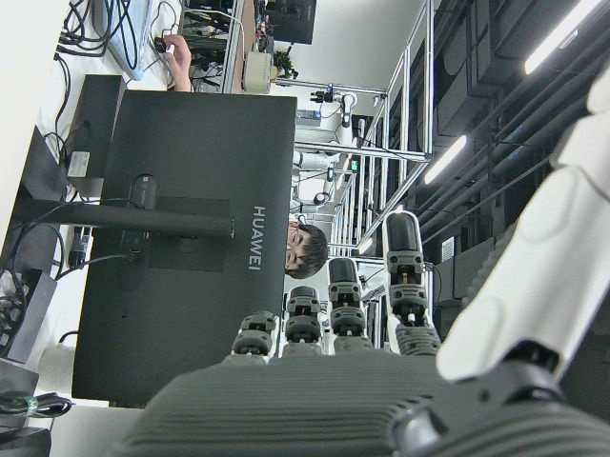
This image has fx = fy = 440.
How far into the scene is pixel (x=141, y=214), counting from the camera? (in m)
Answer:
about 0.636 m
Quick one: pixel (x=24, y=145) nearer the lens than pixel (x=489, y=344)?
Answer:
no
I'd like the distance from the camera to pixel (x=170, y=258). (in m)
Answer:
about 0.712 m
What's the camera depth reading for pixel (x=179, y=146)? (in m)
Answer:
about 0.766 m
